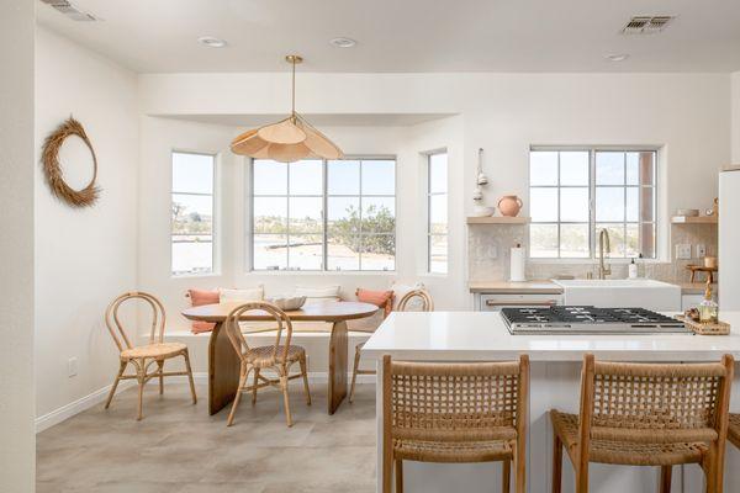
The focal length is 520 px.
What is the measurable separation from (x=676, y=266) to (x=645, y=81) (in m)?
1.72

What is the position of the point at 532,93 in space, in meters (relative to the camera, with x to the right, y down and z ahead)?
(1.49, -1.41, 4.73)

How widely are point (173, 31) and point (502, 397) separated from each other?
3530 millimetres

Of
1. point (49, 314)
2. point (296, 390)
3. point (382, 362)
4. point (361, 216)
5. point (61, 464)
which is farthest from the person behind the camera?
point (361, 216)

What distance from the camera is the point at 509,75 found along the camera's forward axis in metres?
4.74

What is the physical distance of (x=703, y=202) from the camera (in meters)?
4.71

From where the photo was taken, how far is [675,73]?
4.68 meters

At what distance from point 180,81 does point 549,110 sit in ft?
11.2

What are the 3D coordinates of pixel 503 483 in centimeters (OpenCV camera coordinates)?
(49, 87, 190)

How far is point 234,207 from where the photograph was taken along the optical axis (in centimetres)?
540

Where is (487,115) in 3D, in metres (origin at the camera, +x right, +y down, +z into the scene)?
(1.09, -1.21, 4.75)

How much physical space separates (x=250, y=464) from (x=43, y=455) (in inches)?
51.7

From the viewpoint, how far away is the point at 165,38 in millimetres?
3957

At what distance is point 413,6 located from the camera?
3.38 meters

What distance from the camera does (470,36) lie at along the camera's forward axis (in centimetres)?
388

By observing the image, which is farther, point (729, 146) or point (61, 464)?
point (729, 146)

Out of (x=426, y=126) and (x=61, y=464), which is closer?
(x=61, y=464)

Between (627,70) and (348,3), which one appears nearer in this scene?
(348,3)

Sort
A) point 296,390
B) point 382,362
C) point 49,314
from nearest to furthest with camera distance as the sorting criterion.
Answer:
point 382,362
point 49,314
point 296,390

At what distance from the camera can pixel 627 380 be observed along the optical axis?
1.63 meters

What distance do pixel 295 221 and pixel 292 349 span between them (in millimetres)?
1960

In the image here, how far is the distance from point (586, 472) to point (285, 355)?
7.79 ft

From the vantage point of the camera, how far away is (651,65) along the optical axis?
4.49 m
